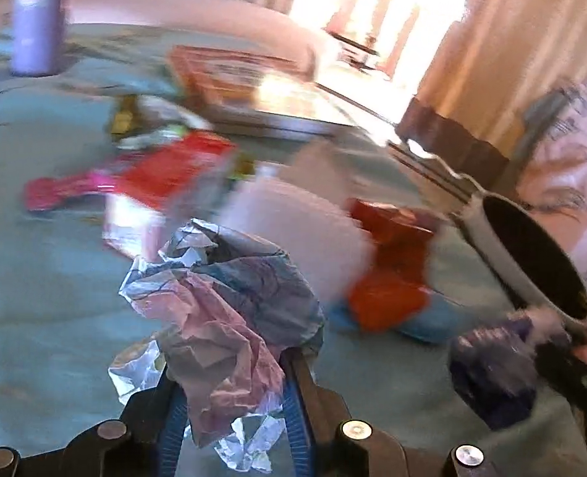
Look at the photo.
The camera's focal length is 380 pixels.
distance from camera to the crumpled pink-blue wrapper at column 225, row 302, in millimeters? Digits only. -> 98
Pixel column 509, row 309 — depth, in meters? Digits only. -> 0.293
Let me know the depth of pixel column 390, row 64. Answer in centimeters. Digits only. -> 309.2
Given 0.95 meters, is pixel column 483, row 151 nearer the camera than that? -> No.
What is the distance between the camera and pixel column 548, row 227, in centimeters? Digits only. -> 110.7
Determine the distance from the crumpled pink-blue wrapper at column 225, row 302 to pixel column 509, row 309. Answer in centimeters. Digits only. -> 28.9
